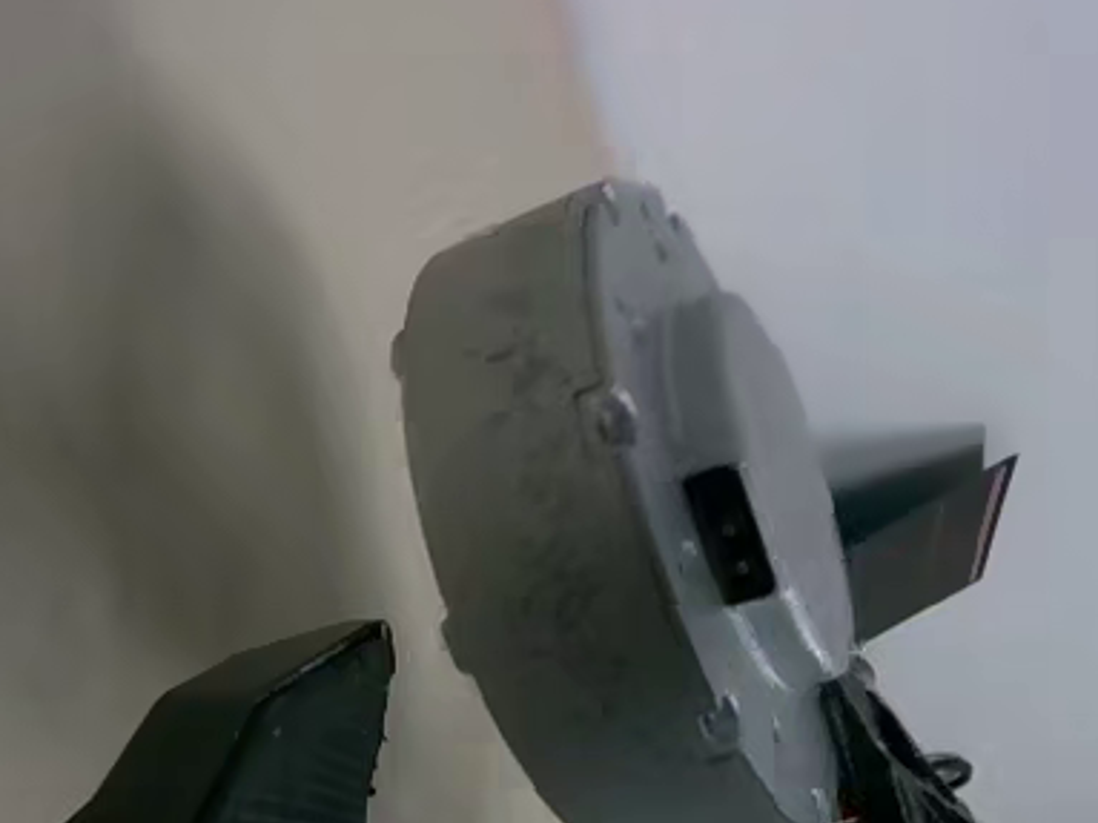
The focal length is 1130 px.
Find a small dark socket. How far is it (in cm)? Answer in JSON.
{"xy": [738, 540], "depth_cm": 10.8}
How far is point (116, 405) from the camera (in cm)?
15.3
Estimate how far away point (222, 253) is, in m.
0.188
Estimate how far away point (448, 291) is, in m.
0.110
